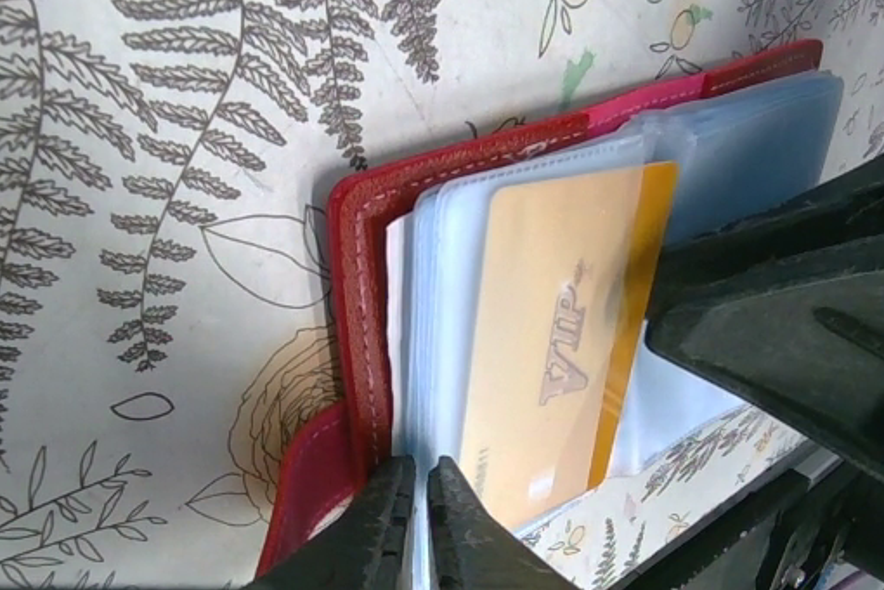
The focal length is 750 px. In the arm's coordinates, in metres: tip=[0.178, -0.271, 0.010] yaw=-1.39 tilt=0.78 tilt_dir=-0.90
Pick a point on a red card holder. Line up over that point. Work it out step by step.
Red card holder: at (338, 450)
Spot straight below the gripper: (396, 455)
Offset right in the image ≈ -0.016 m
Offset up in the image ≈ 0.010 m
Image right, in the arm's axes = (cos(yaw), sin(yaw)) = (cos(-1.39), sin(-1.39)) = (0.180, -0.984)
Image up, in the arm's axes = (-sin(yaw), cos(yaw)) = (0.984, 0.180)
Move = offset right × image right + offset up × image up = -0.016 × (0.180, -0.984) + 0.010 × (0.984, 0.180) = (0.007, 0.018) m
New position = tip + move = (0.178, -0.271) + (0.007, 0.018) = (0.185, -0.253) m
Length of the move = √(0.007² + 0.018²) = 0.019 m
Lined up before moving (within 0.02 m)? 0.019 < 0.02, so yes
